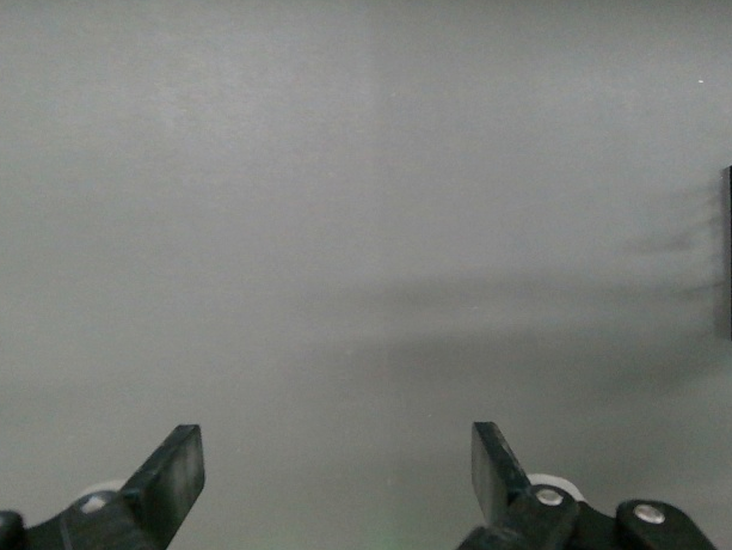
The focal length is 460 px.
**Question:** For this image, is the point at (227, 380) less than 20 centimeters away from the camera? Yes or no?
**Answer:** no

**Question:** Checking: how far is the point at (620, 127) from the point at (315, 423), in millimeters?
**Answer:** Around 496 millimeters.

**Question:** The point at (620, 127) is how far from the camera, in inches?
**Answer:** 20.5 inches or so.

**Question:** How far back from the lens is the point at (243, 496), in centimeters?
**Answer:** The depth is 57.6 centimeters.

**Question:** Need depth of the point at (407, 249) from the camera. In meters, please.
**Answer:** Roughly 0.530 meters.

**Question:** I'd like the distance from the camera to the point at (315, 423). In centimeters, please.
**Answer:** Close to 56.4 centimeters.

